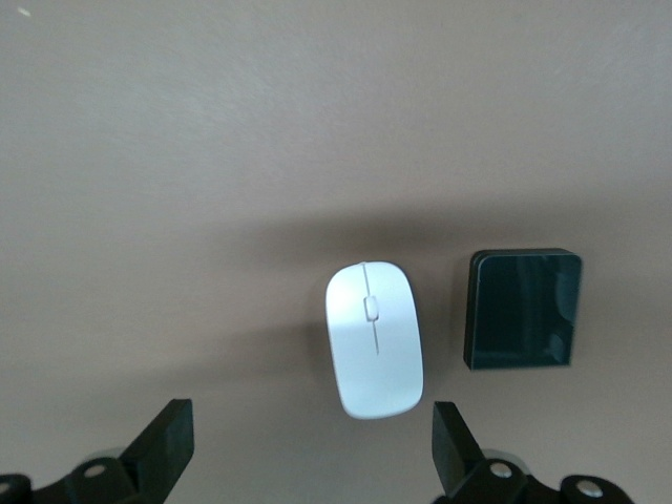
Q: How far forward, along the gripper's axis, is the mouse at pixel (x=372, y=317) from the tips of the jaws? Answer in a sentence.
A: Depth-wise, along the approach, the mouse at pixel (x=372, y=317) lies in front of the fingers by 9.9 centimeters.
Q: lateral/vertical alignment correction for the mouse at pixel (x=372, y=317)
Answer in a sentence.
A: The sideways and vertical offset from the gripper's axis to the mouse at pixel (x=372, y=317) is 3.1 centimeters to the right and 1.5 centimeters up.
